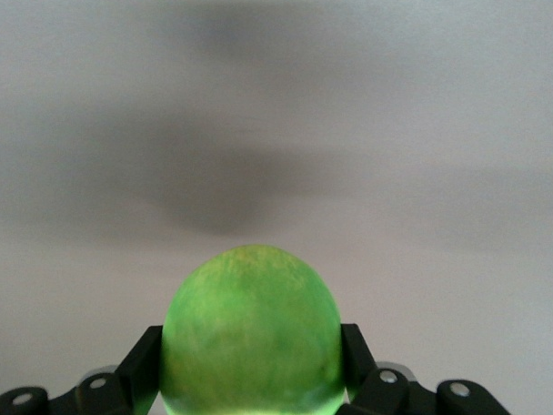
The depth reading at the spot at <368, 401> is 0.097m.
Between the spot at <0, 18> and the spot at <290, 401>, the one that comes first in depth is the spot at <290, 401>.
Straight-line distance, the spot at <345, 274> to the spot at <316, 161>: 0.127m.
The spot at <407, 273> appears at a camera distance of 0.347m.
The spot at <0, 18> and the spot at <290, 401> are 0.314m apart.
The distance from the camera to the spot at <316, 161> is 0.292m.
